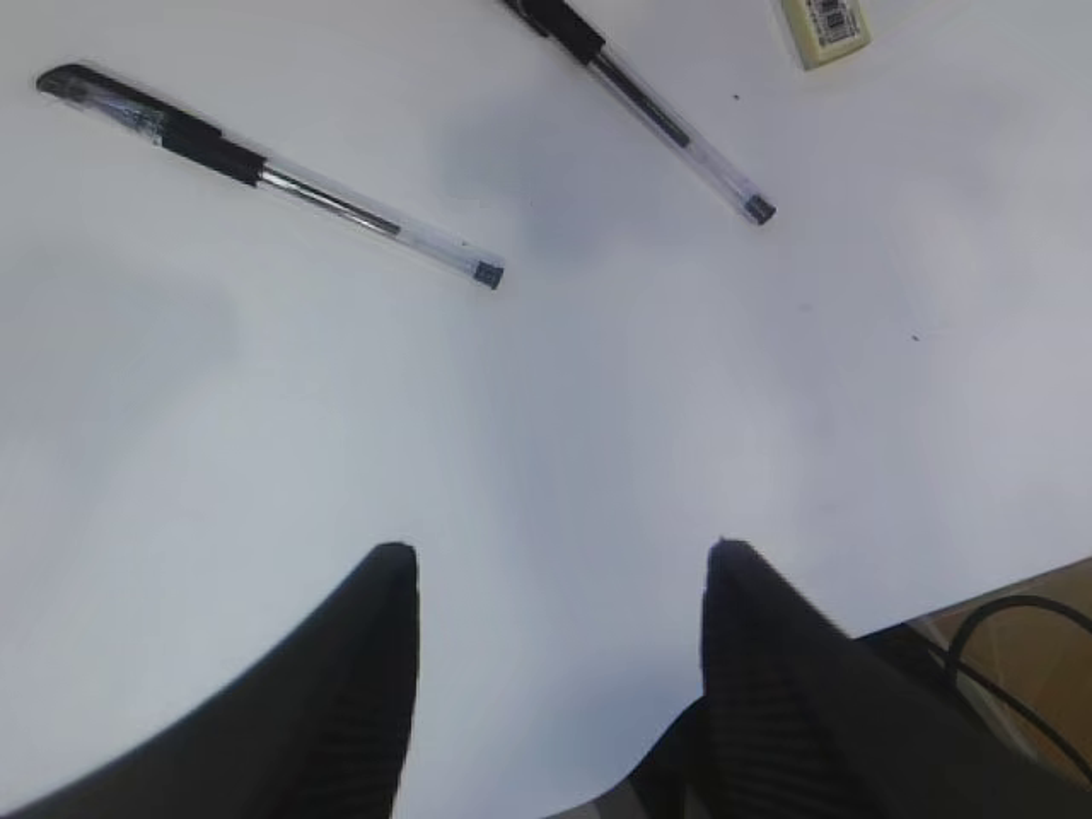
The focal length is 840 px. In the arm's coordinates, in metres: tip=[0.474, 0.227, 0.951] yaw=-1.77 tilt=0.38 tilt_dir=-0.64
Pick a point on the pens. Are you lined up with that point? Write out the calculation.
Pens: pixel (272, 174)
Going straight down, the gripper lands at: (473, 458)
Error right in the image ~ -0.066 m
Error up in the image ~ 0.093 m
Image right, in the arm's axes = (cos(yaw), sin(yaw)) = (cos(-1.77), sin(-1.77)) = (-0.198, -0.980)
Image up, in the arm's axes = (-sin(yaw), cos(yaw)) = (0.980, -0.198)
Move = error right * image right + error up * image up = -0.066 * (-0.198, -0.980) + 0.093 * (0.980, -0.198) = (0.104, 0.046) m
New position = tip + move = (0.474, 0.227) + (0.104, 0.046) = (0.578, 0.273) m
Distance to move = sqrt(0.104**2 + 0.046**2) = 0.114 m
Lined up (within 0.02 m)? 0.114 >= 0.02, so no
